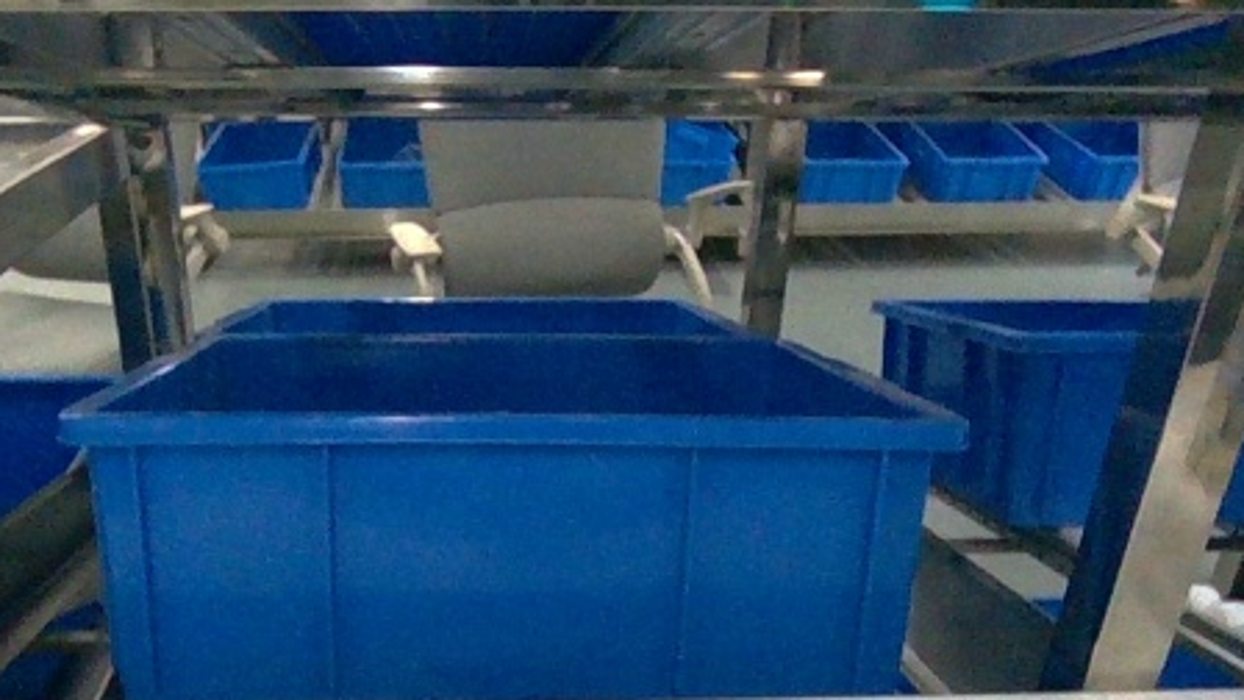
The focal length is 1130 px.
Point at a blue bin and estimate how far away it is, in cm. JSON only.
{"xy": [367, 518], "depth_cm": 59.5}
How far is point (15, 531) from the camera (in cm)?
85.0
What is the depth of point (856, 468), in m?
0.591
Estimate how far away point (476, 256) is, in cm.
178.5
